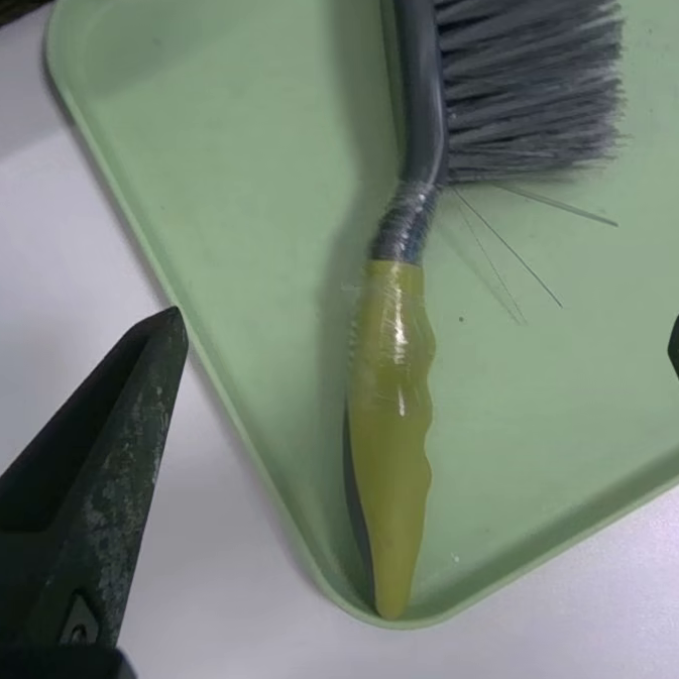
Input: Give your best guess for how wide the green handle is.
Output: 0.9 inches
Input: Okay, and how long is the green handle?
Output: 4.5 inches
Input: How far off is the brush at [501, 50] from the green handle at [393, 346]?
Output: 4.0 inches
